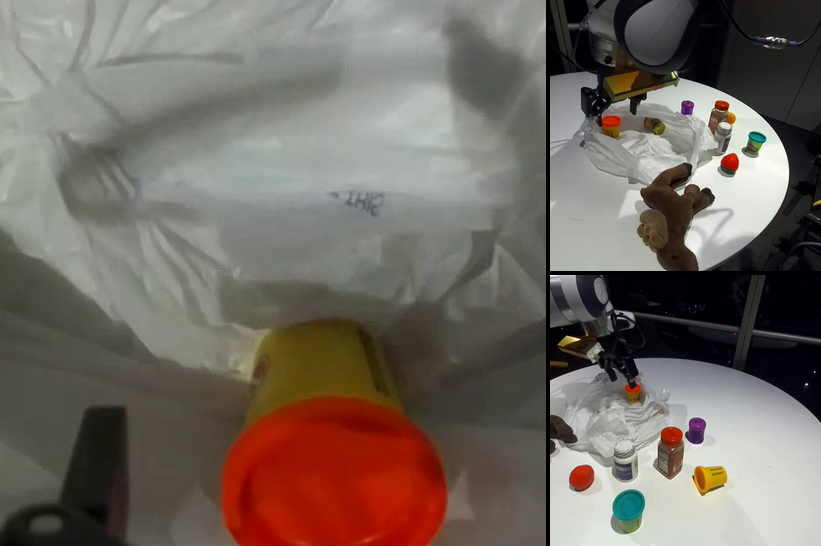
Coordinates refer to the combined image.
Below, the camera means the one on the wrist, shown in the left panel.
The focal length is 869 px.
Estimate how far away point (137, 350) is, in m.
0.238
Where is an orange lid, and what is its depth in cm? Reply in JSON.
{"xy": [333, 493], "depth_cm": 19.9}
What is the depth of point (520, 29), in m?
0.187
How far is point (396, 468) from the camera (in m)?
0.195
